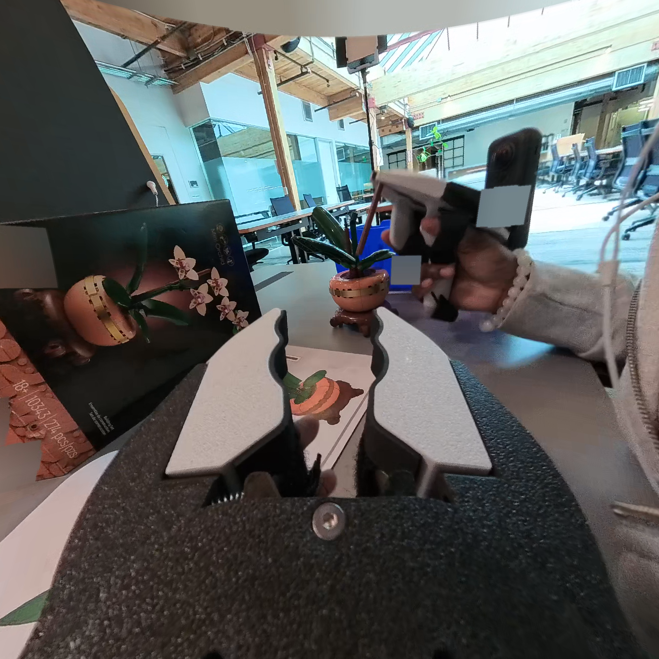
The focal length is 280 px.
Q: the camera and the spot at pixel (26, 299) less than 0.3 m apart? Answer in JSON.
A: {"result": true}
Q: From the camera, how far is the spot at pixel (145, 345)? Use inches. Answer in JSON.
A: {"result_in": 10.8}
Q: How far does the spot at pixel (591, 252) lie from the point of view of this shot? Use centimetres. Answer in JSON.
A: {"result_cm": 249.3}
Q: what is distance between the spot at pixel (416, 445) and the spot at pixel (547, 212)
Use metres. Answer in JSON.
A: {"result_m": 5.869}
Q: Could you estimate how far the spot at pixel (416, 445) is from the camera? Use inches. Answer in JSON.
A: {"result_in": 2.6}
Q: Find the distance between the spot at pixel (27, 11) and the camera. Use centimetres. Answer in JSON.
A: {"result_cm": 31.1}
